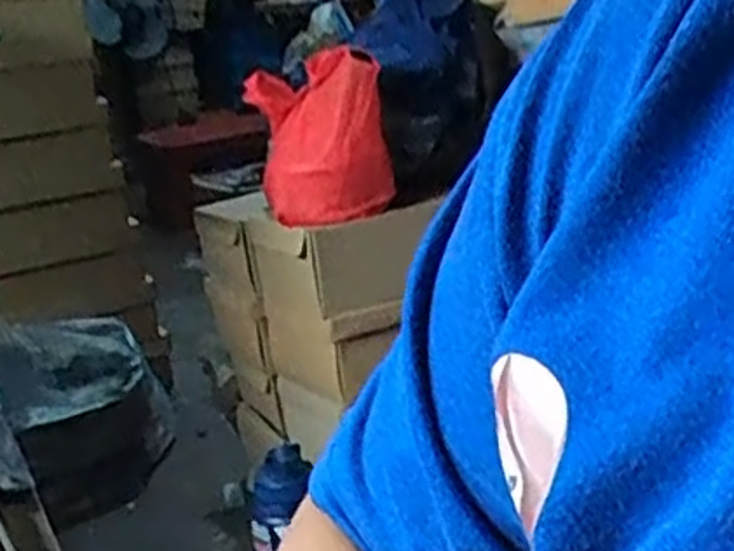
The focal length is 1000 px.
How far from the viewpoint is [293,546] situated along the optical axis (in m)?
0.345

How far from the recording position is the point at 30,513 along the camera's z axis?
107.8 centimetres

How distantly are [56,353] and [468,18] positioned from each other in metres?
0.898

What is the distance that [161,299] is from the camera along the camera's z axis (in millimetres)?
2168

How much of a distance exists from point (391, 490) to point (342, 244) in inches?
30.46

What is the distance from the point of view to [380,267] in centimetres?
111.4

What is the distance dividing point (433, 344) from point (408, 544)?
6.4cm

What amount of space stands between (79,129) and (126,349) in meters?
0.556

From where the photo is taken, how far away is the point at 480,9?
4.148 ft

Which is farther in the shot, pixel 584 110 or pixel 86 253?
pixel 86 253

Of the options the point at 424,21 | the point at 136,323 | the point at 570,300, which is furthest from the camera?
the point at 136,323

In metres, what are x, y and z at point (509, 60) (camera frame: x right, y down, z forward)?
(0.180, -0.271, 1.256)

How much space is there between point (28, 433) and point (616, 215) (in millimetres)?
1449

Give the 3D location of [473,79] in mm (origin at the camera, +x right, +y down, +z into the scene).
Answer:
(132, -244, 1241)

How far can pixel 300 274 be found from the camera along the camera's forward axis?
117.0 centimetres

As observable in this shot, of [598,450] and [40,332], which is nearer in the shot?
[598,450]

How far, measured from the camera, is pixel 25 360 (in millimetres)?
1638

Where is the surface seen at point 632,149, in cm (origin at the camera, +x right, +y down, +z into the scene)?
(5.4, -2.6, 20.1)

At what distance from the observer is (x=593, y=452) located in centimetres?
19.2

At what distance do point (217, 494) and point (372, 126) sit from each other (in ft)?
2.543

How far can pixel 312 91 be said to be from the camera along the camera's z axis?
1.109 meters

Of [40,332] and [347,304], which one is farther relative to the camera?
[40,332]

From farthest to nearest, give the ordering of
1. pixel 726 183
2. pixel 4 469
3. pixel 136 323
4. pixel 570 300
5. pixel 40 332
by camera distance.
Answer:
pixel 136 323, pixel 40 332, pixel 4 469, pixel 570 300, pixel 726 183
